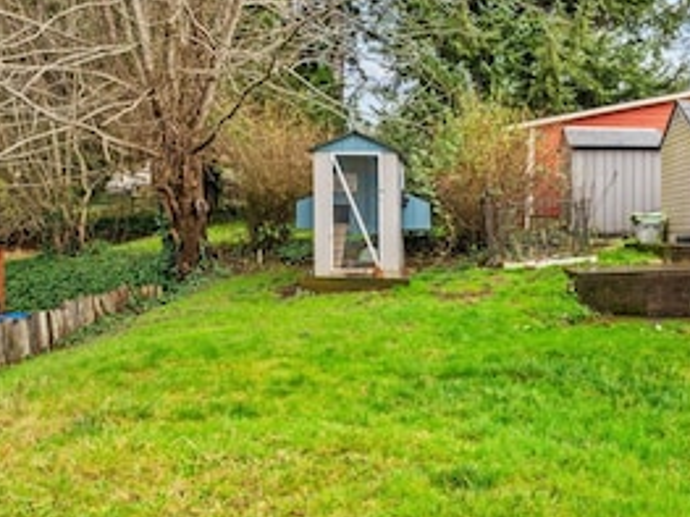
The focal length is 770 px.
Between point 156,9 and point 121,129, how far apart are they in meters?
2.51

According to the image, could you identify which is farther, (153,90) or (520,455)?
(153,90)

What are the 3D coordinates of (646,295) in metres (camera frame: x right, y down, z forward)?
(3.83, 0.48, 9.25)

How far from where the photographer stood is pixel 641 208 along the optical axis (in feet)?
54.7

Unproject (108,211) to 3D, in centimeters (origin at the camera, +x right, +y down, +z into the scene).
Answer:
(-577, -128, 2101)

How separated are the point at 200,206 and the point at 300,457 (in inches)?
358

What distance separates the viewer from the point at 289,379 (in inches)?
238

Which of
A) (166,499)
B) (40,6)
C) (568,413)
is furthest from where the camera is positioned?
(40,6)

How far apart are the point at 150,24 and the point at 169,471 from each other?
781 centimetres

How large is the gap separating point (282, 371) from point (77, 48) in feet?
21.7

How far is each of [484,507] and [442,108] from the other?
1512 cm

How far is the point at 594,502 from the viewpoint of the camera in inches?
135

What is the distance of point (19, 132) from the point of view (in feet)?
40.9

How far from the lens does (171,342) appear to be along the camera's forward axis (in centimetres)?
755

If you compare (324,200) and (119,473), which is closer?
(119,473)

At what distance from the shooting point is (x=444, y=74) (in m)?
18.9

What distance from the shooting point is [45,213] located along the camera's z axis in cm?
1734

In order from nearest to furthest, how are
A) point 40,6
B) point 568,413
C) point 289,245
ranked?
point 568,413
point 40,6
point 289,245

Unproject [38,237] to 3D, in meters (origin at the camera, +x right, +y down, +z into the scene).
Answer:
(-6.42, -0.53, 18.24)

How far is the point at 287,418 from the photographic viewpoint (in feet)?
16.9

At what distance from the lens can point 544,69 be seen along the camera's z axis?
20.5 metres

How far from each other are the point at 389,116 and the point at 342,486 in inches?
543

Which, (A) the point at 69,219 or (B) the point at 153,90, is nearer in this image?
(B) the point at 153,90
